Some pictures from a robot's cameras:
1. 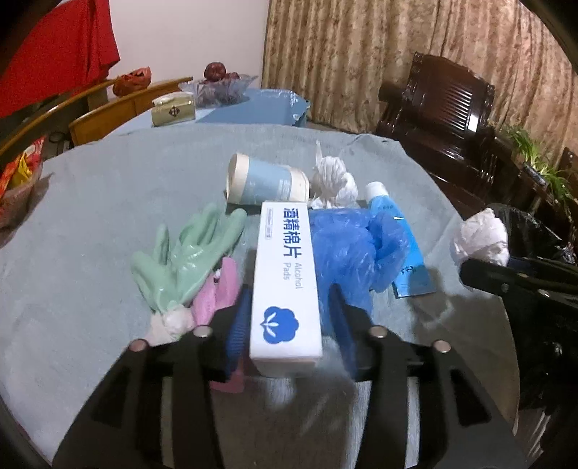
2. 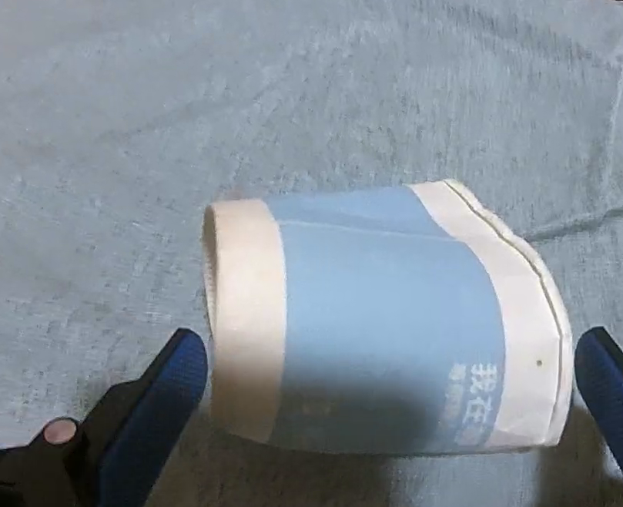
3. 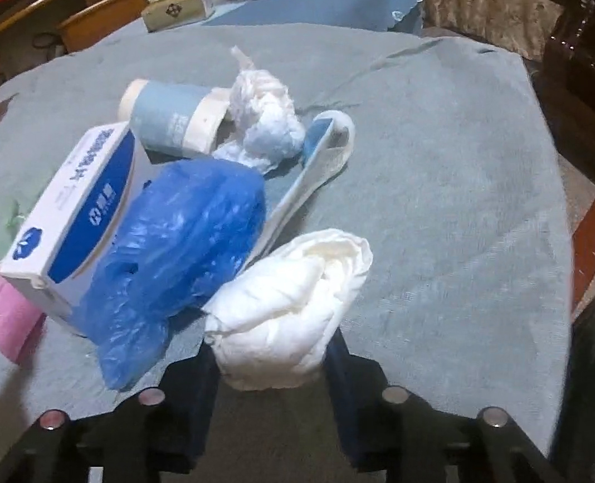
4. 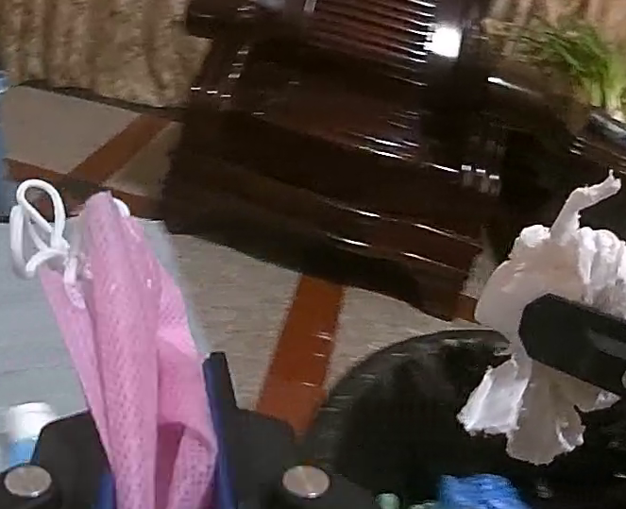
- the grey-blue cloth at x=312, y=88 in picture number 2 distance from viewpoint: 0.193 m
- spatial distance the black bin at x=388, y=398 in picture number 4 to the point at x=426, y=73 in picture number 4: 1.484 m
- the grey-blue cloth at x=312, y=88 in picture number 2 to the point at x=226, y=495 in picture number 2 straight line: 0.158 m
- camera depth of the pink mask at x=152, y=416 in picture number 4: 0.090 m
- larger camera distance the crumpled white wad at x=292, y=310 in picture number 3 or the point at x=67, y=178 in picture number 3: the point at x=67, y=178 in picture number 3
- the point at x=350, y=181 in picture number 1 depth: 0.207 m
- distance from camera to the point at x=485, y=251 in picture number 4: 1.817 m
